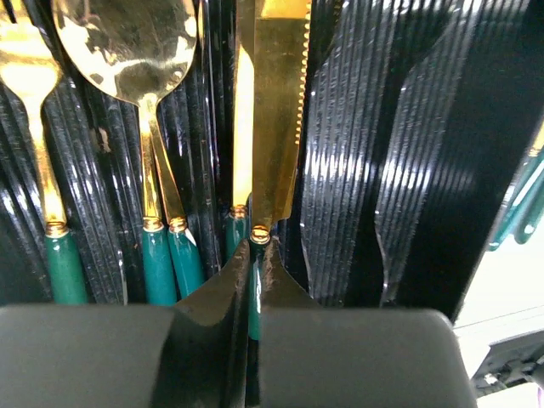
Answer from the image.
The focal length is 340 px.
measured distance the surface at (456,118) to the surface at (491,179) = 0.036 metres.
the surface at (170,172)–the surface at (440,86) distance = 0.134 metres.
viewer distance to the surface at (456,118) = 0.168 metres.
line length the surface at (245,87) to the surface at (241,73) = 0.005 metres.
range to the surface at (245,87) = 0.128 metres.
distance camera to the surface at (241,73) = 0.125 metres.
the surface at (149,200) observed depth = 0.141 metres.
